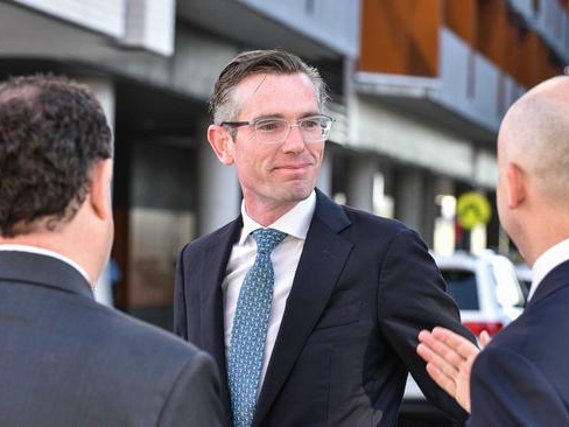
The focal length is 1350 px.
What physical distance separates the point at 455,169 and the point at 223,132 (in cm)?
3405

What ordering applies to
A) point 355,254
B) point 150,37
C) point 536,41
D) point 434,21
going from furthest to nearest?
point 536,41 → point 434,21 → point 150,37 → point 355,254

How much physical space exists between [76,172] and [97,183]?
74 millimetres

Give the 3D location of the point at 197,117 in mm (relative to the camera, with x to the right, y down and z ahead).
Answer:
(-1529, -1693, 23691)

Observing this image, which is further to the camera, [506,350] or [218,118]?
[218,118]

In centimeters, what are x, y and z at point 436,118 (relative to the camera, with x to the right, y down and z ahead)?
(377, -235, 3327)

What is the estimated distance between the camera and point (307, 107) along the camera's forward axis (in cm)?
403

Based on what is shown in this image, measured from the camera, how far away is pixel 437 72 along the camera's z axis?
29.0 meters

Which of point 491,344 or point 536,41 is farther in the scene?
point 536,41

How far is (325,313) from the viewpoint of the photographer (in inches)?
152

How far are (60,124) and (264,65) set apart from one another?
1.82 metres

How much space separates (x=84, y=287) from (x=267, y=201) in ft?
5.66

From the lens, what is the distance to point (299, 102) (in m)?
4.02

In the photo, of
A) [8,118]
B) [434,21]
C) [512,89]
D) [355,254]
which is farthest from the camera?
[512,89]

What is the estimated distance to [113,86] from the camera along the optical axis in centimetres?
1904

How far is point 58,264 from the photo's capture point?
236 cm

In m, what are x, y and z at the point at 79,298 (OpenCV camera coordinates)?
(-0.36, 0.15, 2.35)

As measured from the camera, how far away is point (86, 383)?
223 cm

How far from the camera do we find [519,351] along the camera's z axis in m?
2.42

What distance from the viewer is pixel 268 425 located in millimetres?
3718

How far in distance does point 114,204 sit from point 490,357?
82.1 feet

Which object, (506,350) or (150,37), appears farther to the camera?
(150,37)

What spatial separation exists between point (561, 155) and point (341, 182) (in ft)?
130
